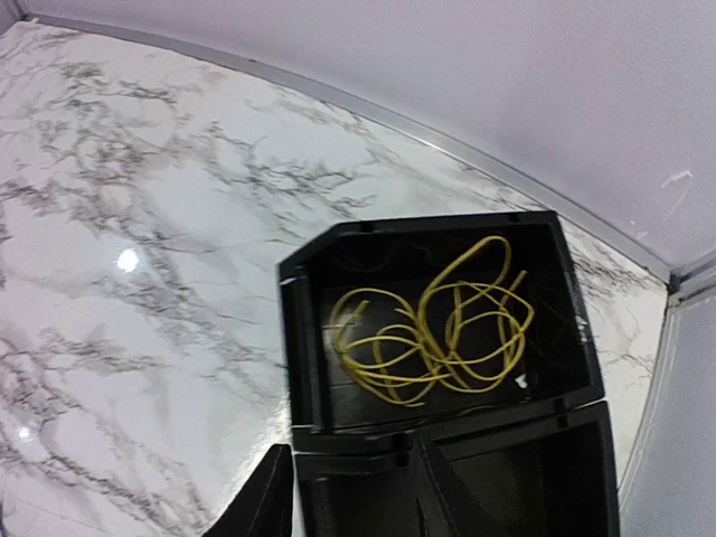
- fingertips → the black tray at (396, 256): 157 mm.
